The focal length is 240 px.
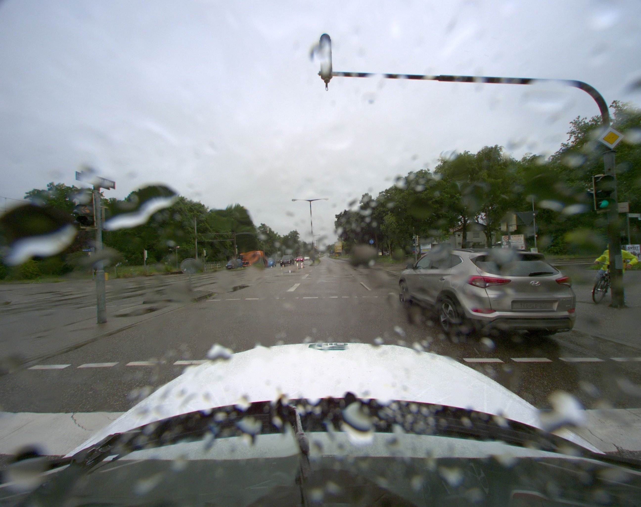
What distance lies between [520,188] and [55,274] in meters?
71.0

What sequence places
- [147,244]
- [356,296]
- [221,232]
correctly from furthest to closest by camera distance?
[221,232] > [147,244] > [356,296]

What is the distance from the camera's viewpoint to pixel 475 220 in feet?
161

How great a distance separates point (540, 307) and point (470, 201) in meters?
50.5

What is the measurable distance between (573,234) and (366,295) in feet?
107

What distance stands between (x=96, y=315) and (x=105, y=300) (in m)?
1.67

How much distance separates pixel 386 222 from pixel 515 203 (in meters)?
21.8

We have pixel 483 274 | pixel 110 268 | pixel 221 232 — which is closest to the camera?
pixel 483 274

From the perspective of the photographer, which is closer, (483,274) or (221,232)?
(483,274)

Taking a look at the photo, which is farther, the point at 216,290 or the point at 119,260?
the point at 119,260

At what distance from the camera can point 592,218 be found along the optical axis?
3518cm

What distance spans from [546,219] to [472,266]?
118 ft

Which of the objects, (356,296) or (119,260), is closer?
(356,296)

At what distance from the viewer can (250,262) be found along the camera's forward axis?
4758cm

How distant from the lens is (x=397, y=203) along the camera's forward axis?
38.5 meters

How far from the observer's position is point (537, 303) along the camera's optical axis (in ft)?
11.7

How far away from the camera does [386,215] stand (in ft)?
137

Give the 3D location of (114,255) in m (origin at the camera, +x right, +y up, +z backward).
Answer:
(-31.72, -0.47, -36.13)

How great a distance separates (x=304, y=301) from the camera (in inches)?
306

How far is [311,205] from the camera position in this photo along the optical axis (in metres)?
36.7

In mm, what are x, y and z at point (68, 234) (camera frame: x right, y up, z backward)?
(-38936, 2600, -36430)

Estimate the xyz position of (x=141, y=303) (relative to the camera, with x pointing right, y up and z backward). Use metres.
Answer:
(-6.62, -1.84, -8.65)

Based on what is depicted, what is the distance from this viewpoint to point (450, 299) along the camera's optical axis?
4.54 metres
